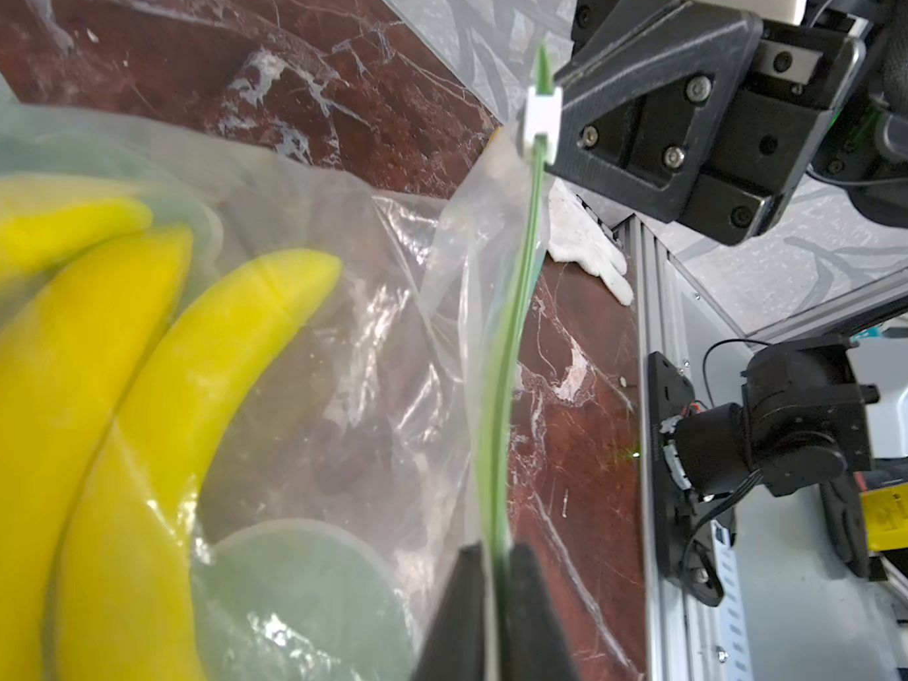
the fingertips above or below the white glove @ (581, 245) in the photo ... Below
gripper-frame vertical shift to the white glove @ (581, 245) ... Down 5 cm
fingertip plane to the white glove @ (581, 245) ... 35 cm
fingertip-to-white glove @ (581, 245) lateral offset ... Right 8 cm
